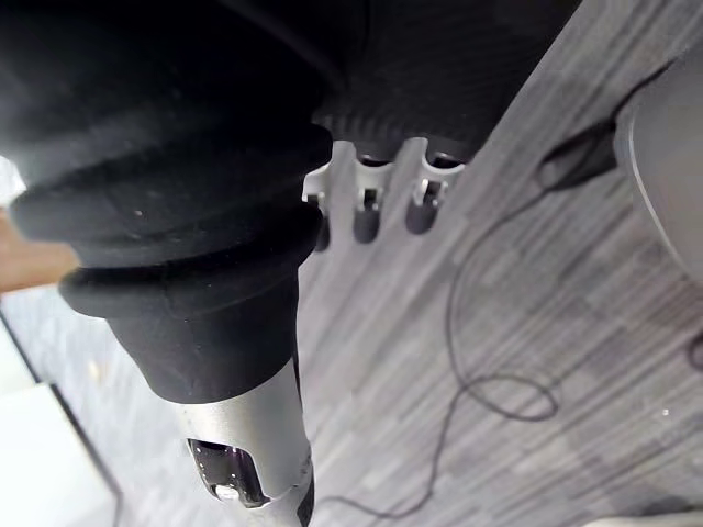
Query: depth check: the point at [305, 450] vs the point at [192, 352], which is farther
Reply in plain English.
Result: The point at [305, 450] lies farther out.
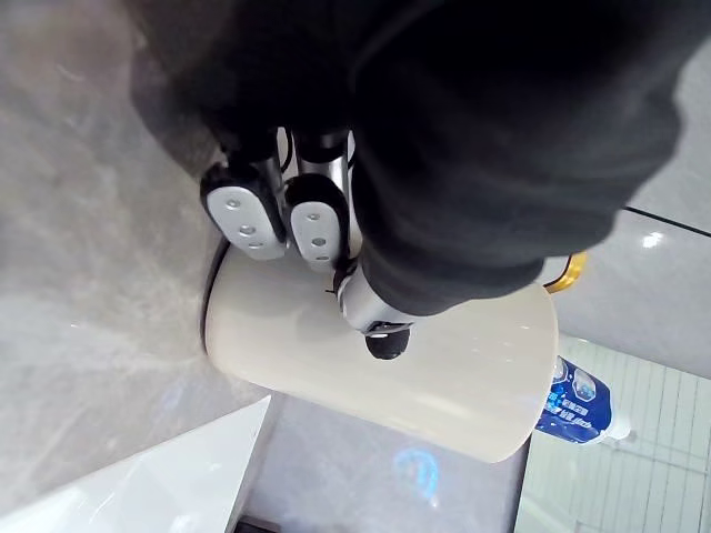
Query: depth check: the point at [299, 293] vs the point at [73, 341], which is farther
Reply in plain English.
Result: The point at [299, 293] lies farther out.
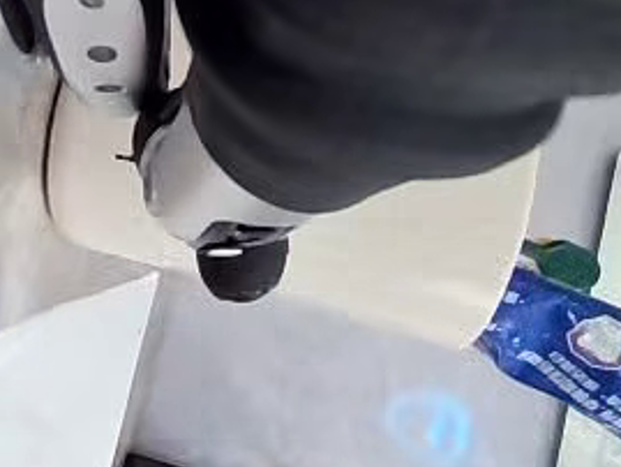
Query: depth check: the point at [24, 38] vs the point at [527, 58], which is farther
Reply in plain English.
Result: The point at [24, 38] lies farther out.
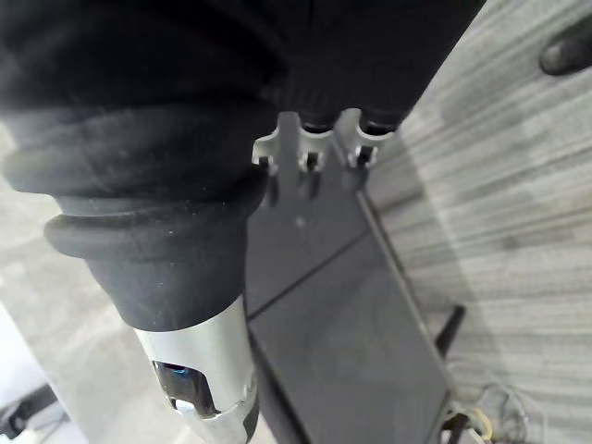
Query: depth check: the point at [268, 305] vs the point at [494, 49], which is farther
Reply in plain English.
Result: The point at [494, 49] lies farther out.
